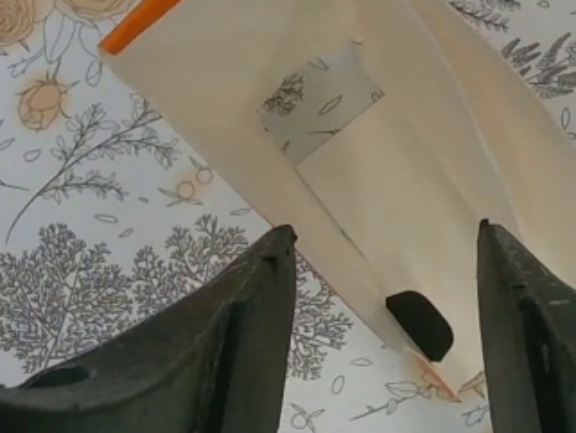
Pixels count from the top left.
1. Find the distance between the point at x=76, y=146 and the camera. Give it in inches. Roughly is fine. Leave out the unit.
11
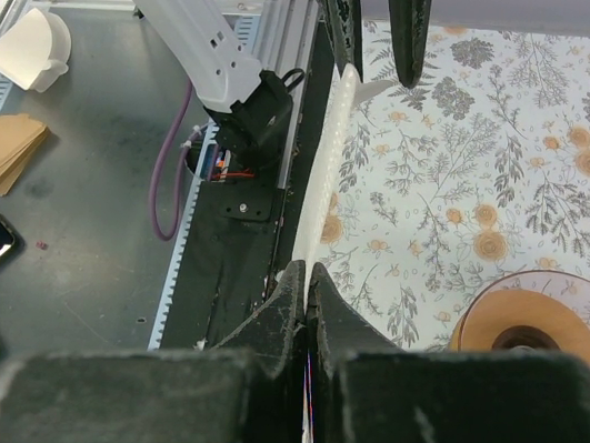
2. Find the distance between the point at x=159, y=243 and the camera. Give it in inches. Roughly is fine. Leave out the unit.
23
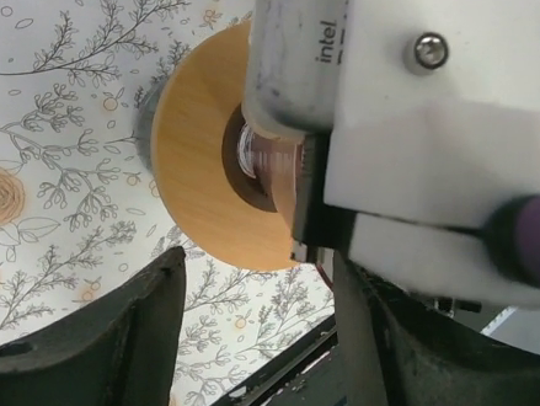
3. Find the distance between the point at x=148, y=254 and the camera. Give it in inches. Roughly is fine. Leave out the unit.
14
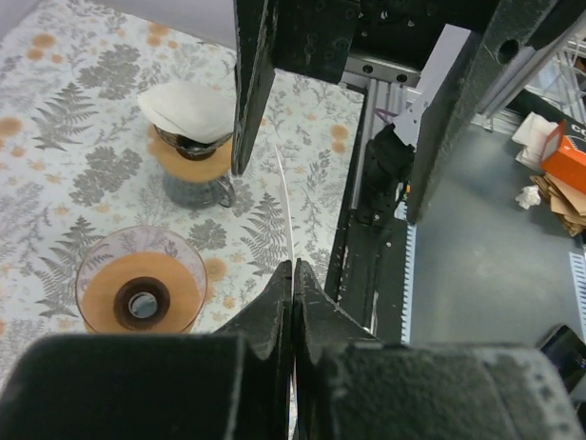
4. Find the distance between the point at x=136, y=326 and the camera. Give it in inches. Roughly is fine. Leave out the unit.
16
